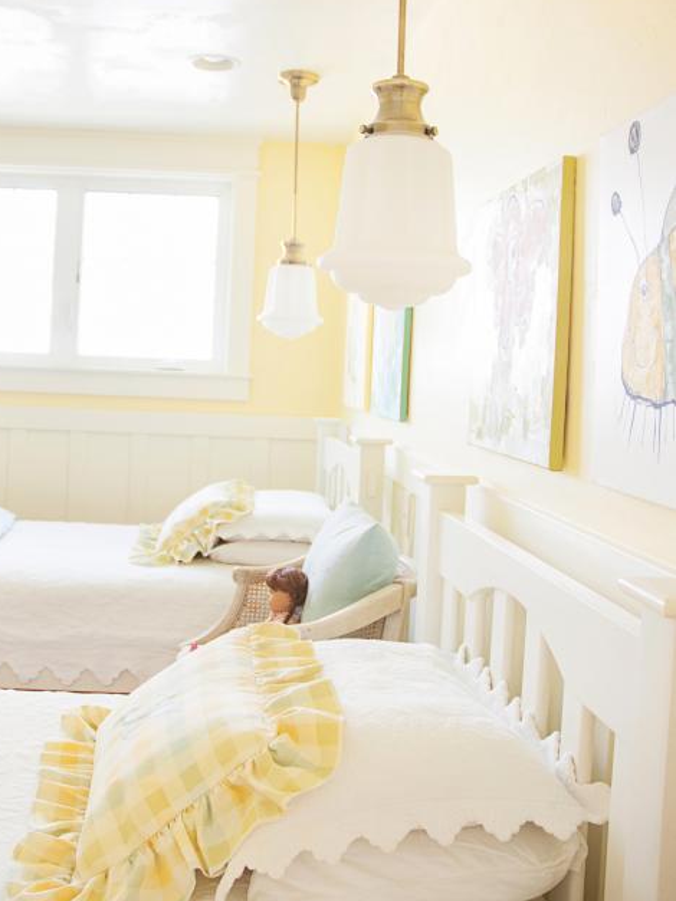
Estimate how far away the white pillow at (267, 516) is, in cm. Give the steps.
Endpoints: (221, 528), (318, 529)
Physical size ≈ 32.4 cm
Size in pixels = sqrt((318 - 221)^2 + (529 - 528)^2) = 97 px
Focal length ≈ 980 px
Depth = focal length * physical size / size in pixels = 980 * 32.4 / 97 = 327.3 cm
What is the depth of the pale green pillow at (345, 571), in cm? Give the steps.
Endpoints: (344, 505), (344, 609)
Physical size ≈ 25.1 cm
Size in pixels = 609 - 505 = 104 px
Depth = focal length * physical size / size in pixels = 980 * 25.1 / 104 = 236.5 cm
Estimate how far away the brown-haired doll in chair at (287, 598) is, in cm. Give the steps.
Endpoints: (287, 566), (287, 624)
Physical size ≈ 14.9 cm
Size in pixels = 624 - 566 = 58 px
Depth = focal length * physical size / size in pixels = 980 * 14.9 / 58 = 251.8 cm
